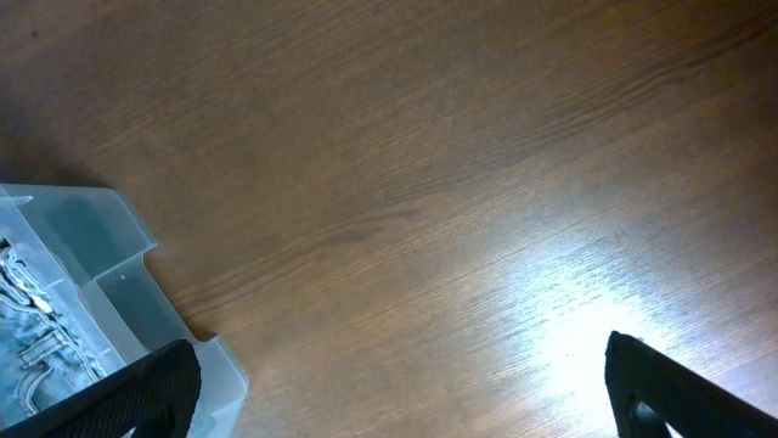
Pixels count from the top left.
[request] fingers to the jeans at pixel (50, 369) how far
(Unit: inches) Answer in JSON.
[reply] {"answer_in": 12.4}
